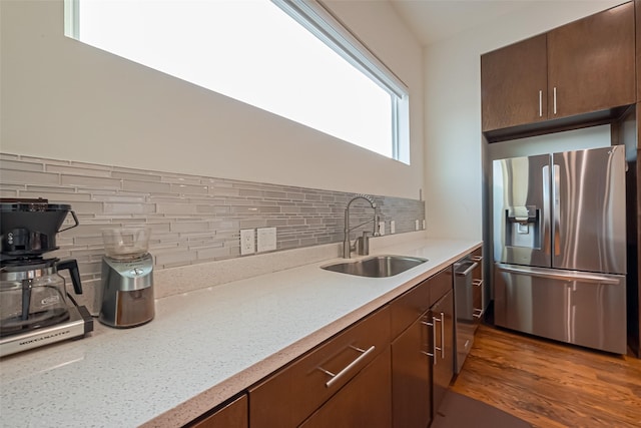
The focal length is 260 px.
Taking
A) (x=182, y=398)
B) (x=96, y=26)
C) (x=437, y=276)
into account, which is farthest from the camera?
(x=437, y=276)

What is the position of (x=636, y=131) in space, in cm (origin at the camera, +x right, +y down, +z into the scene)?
(224, -58, 185)

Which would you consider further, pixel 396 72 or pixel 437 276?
pixel 396 72

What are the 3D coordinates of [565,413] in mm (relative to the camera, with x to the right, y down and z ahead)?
(1329, 1082, 1412)

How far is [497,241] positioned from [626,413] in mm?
1268

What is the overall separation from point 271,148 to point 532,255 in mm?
2330

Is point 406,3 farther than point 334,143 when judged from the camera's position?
Yes

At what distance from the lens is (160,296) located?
2.76 ft

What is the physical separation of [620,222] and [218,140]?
8.94 feet

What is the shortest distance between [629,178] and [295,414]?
289 centimetres

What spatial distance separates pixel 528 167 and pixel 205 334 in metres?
2.66

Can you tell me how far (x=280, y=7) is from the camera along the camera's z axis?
1417 mm

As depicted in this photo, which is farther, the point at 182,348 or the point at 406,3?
the point at 406,3

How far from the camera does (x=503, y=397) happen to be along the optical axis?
154 cm

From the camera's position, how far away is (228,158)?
3.46ft

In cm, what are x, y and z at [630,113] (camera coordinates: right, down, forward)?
(235, -76, 197)

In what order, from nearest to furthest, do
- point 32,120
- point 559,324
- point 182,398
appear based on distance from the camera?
point 182,398 < point 32,120 < point 559,324

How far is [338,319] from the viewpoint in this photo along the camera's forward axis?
0.66 meters

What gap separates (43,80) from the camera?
2.16 ft

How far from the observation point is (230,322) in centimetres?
66

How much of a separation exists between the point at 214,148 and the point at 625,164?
285 centimetres

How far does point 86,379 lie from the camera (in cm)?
42

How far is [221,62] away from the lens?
1.15 m
